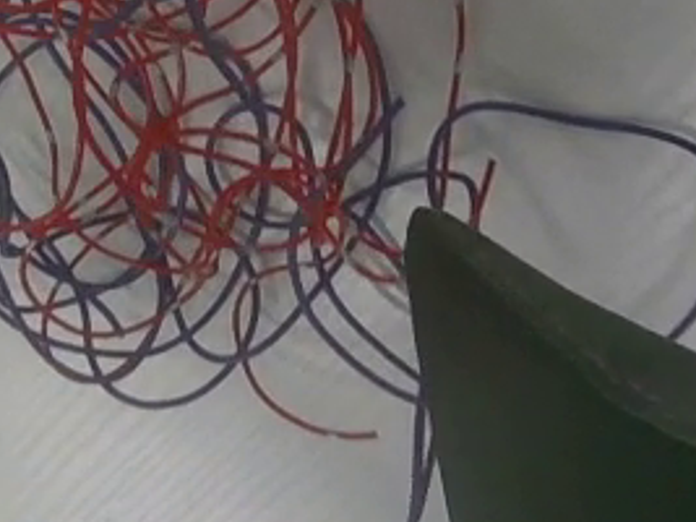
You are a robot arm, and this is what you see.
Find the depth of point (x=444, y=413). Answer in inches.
Point (x=444, y=413) sits about 5.6 in away.
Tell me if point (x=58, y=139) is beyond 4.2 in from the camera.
yes
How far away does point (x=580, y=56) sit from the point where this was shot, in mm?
Somewhere near 208 mm.
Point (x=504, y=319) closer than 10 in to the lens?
yes
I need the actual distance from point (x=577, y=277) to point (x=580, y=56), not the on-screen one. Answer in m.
Around 0.047 m, point to point.
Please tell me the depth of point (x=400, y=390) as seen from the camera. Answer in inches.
It's about 9.5 in away.
